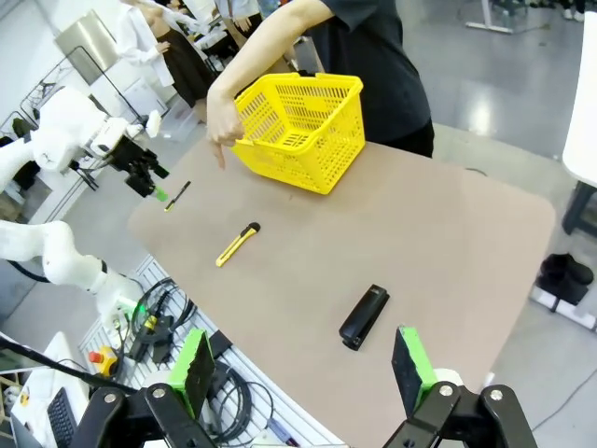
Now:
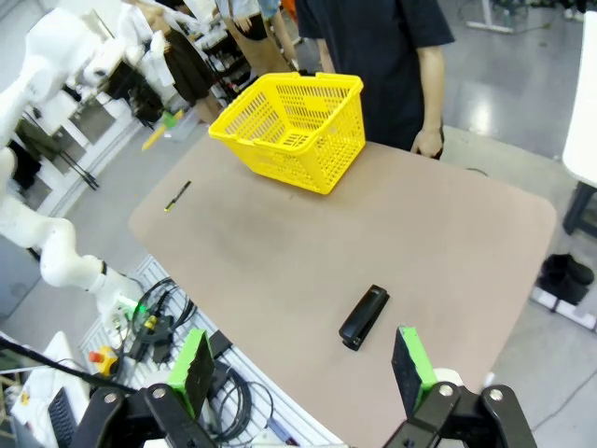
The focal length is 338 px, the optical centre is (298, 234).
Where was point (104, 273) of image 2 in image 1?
[104, 271]
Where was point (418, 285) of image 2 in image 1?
[418, 284]
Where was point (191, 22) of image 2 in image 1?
[191, 23]
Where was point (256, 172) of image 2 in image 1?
[256, 172]
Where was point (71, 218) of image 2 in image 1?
[69, 220]
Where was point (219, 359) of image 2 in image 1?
[219, 359]
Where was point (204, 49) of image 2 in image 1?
[204, 50]
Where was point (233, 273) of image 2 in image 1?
[233, 273]
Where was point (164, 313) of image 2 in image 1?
[164, 313]
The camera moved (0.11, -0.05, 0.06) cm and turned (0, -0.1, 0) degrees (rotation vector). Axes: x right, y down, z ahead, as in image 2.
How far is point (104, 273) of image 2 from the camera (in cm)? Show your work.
Same point in image 1: (104, 271)
Lens distortion: too large to triangulate
Depth by eye ≈ 95.5 cm
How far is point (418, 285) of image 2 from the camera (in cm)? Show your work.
Same point in image 1: (418, 284)
Lens distortion: too large to triangulate
Depth by eye ≈ 59.0 cm
